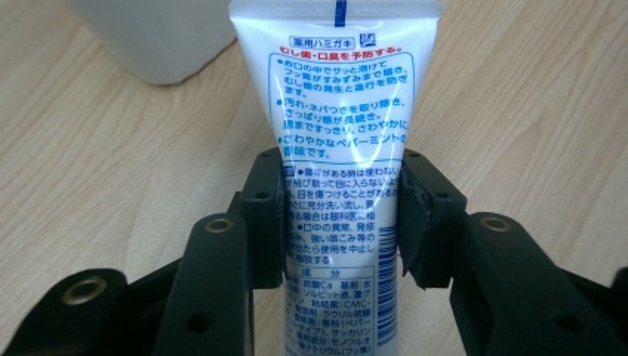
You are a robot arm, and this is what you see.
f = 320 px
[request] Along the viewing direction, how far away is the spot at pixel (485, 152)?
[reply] Roughly 153 millimetres from the viewpoint.
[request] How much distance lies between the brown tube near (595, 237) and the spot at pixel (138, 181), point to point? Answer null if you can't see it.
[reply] null
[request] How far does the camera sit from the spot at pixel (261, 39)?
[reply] Looks like 86 millimetres.
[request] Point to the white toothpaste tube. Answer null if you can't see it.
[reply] (336, 149)
